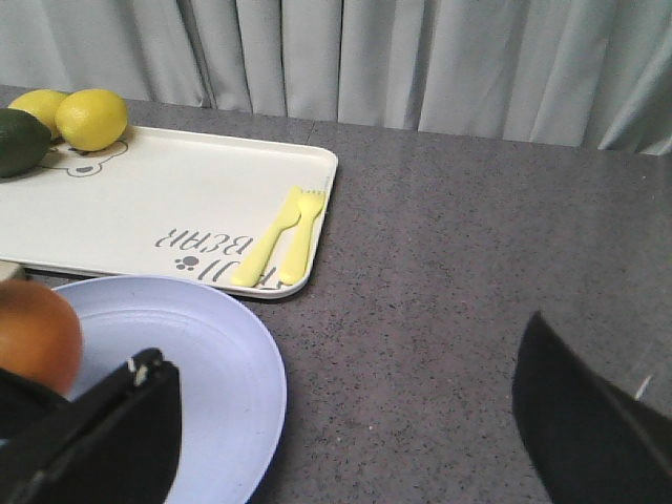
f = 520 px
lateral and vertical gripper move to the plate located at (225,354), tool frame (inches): left: 3 and down: 5
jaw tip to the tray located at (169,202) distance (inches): 18
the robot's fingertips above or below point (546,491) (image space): above
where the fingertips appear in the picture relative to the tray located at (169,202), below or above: below
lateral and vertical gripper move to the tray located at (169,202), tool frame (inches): left: 7 and down: 3
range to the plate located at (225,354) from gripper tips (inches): 10
